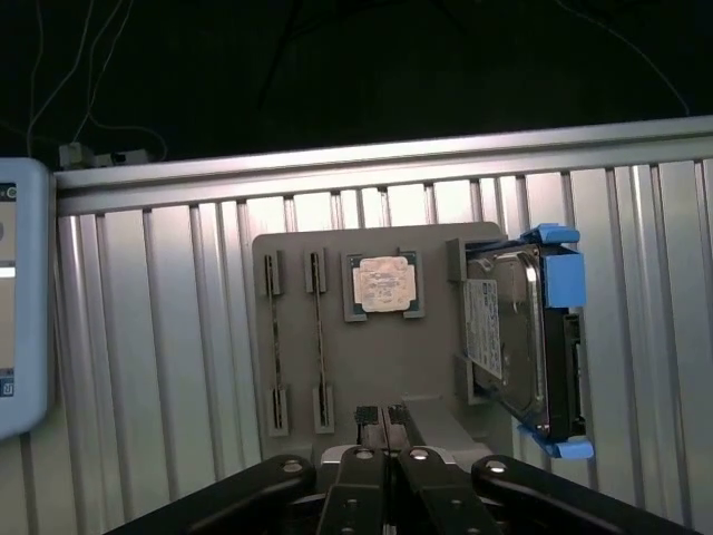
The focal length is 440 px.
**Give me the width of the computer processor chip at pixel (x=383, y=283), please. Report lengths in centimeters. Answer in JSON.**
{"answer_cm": 4.9}

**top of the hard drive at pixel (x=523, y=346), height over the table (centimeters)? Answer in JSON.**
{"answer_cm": 15.6}

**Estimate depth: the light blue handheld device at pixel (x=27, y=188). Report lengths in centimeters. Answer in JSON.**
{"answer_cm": 34.0}

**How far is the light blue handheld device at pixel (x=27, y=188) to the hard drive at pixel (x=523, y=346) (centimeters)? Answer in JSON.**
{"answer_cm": 37.8}

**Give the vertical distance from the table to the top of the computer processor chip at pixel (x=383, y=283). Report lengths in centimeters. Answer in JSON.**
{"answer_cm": 2.3}

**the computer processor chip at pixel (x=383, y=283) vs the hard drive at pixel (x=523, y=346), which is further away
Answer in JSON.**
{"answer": "computer processor chip"}

